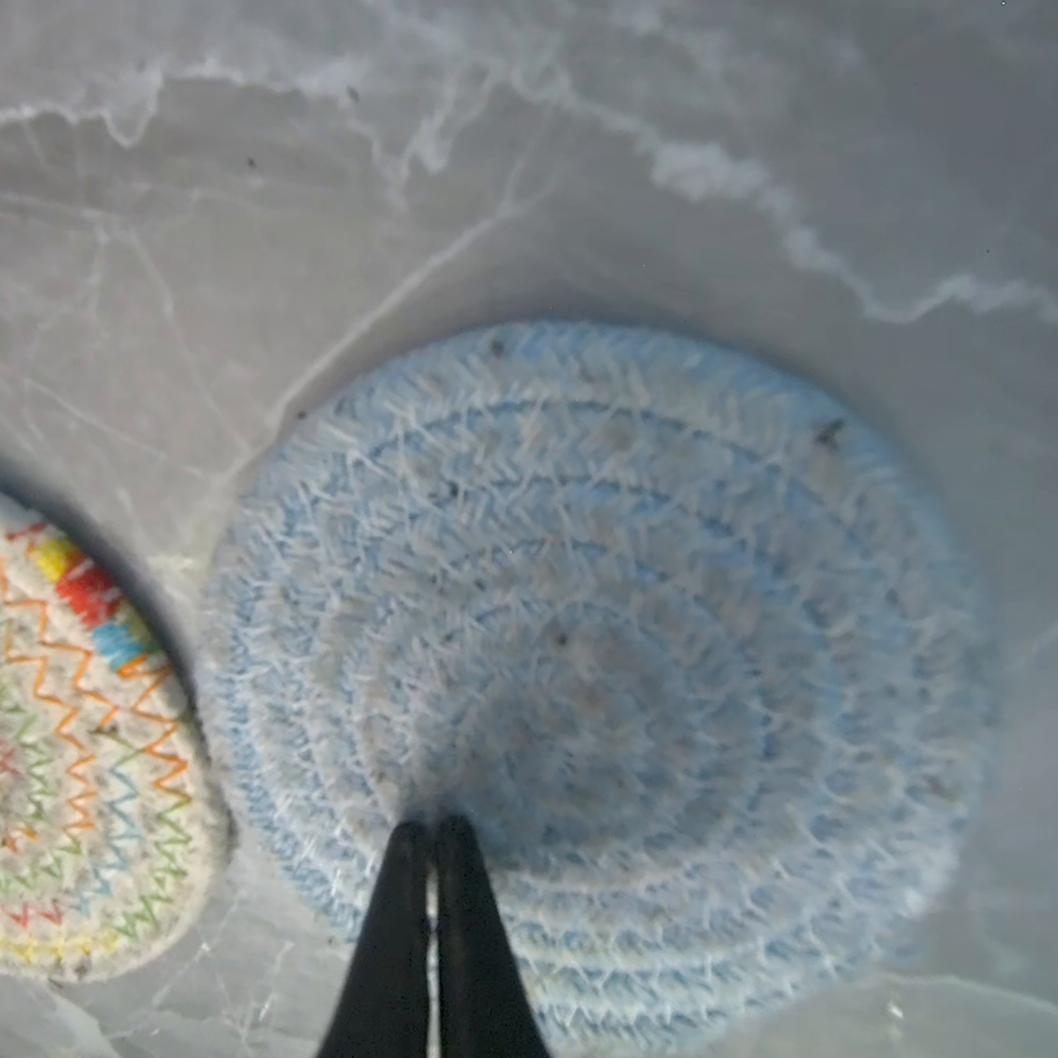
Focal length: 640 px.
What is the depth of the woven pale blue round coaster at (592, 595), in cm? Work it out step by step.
Real size ≈ 10.3 cm
Edge pixels: (253, 486), (955, 859)
Apparent size = √((955 − 253)² + (859 − 486)²) = 795 px
Distance = focal length × real size / apparent size = 640 × 10.3 / 795 = 8.3 cm
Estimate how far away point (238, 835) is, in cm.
11.2
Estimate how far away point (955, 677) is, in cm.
7.6
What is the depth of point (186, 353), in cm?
8.5
